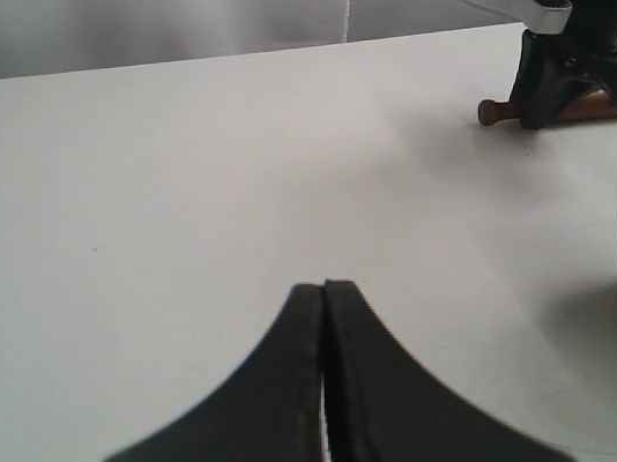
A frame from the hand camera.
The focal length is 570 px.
how much further forward from the gripper tips to the pestle at (x=596, y=109)
In inches, please. Use a full sentence.
Answer: The approach-axis offset between the TCP and the pestle at (x=596, y=109) is 14.9 inches.
How far is the pestle at (x=596, y=109) laterally from where the fingertips are? In inches, please. Use a full sentence.
Answer: I need to move sideways to line up with the pestle at (x=596, y=109), and the move is 9.2 inches right.
